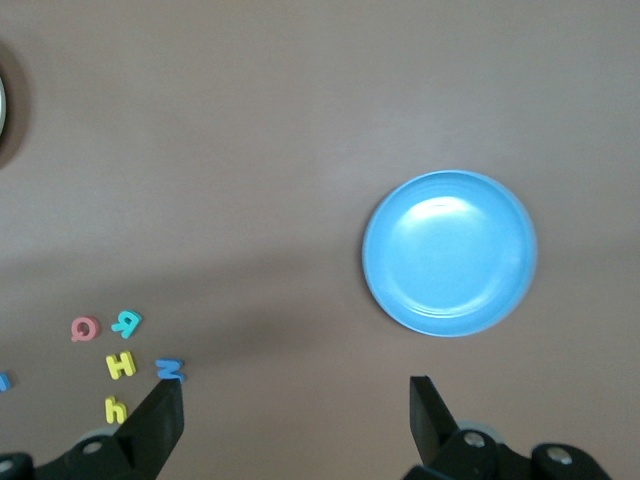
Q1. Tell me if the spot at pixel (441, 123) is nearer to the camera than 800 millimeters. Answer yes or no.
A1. yes

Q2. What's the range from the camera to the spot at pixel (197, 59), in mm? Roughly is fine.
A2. 468 millimeters

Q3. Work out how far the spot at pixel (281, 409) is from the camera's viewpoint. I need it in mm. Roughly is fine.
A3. 504 millimeters

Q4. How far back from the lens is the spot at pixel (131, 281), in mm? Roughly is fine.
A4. 498 millimeters

